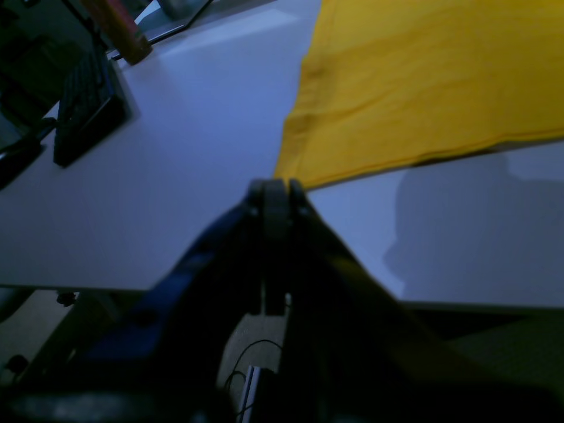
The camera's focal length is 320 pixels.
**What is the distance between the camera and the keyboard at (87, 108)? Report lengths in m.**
about 0.441 meters

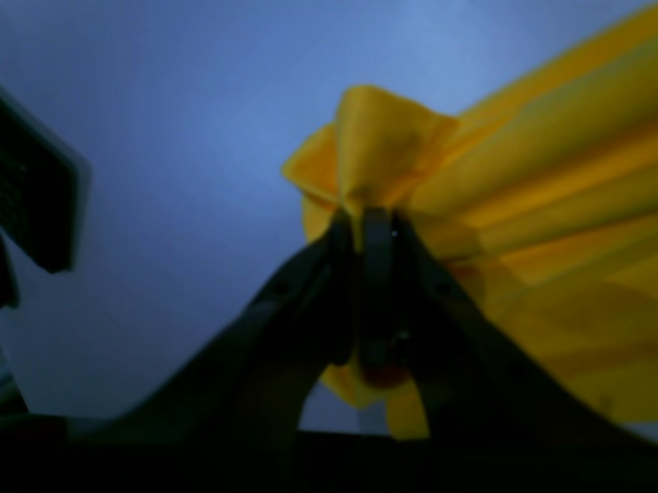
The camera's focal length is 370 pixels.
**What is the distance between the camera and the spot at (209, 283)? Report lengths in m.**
about 0.297 meters

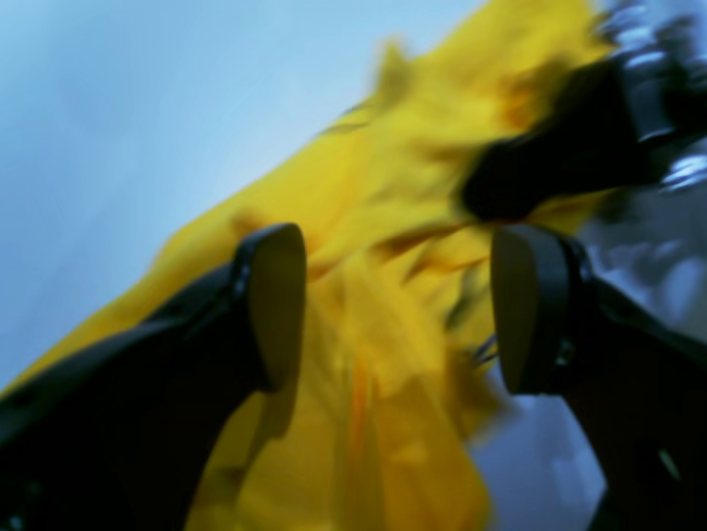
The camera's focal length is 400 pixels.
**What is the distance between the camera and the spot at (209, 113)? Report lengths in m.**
about 0.216 meters

